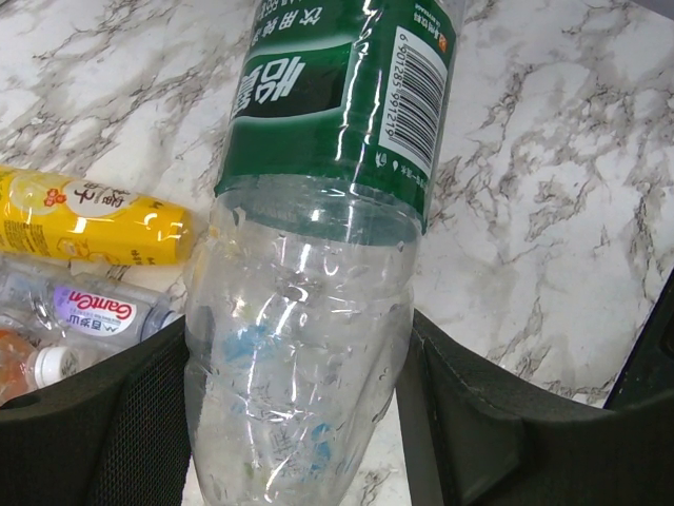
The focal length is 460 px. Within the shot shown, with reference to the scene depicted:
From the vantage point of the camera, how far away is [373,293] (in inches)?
4.17

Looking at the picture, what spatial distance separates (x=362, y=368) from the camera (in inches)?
4.13

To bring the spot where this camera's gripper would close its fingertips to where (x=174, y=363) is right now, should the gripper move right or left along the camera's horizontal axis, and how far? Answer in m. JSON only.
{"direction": "left", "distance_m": 0.026}

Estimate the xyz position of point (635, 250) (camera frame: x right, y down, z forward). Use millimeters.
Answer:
(263, -2, 407)

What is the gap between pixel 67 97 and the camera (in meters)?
0.448

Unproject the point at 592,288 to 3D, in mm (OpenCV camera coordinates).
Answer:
(217, 30, 392)

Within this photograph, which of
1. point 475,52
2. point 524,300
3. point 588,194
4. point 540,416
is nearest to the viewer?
point 540,416

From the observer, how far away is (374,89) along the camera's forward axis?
0.342 ft

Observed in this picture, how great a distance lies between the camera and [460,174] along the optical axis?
1.409 ft

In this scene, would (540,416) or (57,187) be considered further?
(57,187)

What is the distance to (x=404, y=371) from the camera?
0.411ft

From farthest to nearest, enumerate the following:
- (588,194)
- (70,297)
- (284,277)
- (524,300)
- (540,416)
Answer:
1. (588,194)
2. (524,300)
3. (70,297)
4. (284,277)
5. (540,416)

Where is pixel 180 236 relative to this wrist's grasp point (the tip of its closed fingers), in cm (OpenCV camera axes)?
(-11.1, -3.3, 20.5)

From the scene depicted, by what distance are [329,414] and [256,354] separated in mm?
21

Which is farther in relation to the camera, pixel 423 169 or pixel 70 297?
pixel 70 297

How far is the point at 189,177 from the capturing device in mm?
419

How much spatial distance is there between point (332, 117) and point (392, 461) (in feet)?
0.988

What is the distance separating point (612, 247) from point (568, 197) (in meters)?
0.057

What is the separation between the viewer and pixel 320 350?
101 mm

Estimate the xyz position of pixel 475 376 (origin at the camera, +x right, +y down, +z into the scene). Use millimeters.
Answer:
(27, 24, 88)

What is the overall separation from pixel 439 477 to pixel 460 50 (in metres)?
0.483

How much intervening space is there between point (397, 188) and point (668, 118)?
1.608ft

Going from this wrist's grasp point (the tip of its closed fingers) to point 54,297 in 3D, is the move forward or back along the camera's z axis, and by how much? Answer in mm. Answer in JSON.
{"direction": "forward", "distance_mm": 169}

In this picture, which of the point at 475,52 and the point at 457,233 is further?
the point at 475,52

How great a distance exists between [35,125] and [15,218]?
155 mm

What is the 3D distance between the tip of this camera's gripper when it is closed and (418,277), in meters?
0.255

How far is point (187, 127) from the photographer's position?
44.0 centimetres
